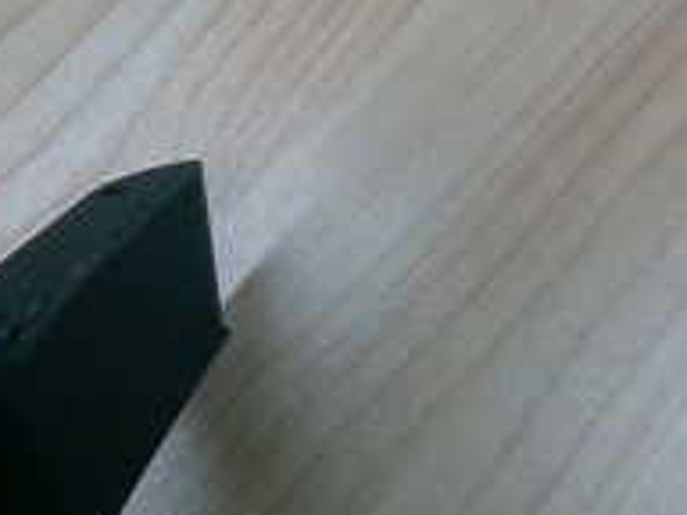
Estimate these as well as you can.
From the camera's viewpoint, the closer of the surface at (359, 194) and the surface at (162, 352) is the surface at (162, 352).
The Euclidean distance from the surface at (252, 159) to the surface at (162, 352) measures 0.038 m.
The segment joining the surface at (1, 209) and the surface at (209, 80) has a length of 0.034 m.
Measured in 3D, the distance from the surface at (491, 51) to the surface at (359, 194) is 0.030 m.
